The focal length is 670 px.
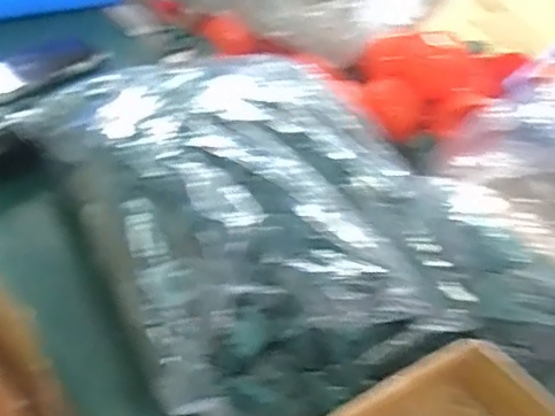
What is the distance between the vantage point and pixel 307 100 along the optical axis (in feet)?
1.678

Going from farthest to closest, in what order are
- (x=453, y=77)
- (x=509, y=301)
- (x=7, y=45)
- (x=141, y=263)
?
(x=7, y=45)
(x=453, y=77)
(x=509, y=301)
(x=141, y=263)

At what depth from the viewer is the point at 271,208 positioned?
43.7 cm

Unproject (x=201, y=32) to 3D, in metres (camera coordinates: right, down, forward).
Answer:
(-0.086, -0.197, 0.747)

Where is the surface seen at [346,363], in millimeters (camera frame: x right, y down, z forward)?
(44, 100, 435)

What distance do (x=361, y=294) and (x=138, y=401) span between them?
0.155m

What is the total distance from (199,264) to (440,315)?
164 millimetres

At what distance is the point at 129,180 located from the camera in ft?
1.454

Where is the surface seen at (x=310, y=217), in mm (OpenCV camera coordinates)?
(22, 6, 446)

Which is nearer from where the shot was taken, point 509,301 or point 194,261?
point 194,261

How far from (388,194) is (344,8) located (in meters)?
0.251

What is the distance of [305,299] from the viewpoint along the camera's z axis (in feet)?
1.382

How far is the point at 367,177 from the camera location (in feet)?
1.597

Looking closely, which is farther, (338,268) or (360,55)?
(360,55)

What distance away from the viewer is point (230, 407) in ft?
1.295

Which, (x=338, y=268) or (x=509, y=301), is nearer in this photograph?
(x=338, y=268)

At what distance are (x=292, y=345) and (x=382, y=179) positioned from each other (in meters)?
0.140

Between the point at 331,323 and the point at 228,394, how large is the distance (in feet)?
0.255

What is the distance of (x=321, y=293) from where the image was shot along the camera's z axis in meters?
0.425

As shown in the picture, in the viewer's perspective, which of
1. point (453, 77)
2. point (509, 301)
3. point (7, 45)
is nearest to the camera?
point (509, 301)

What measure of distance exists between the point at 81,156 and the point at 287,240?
0.589 ft

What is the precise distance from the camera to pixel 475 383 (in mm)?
413

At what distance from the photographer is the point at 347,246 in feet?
1.448
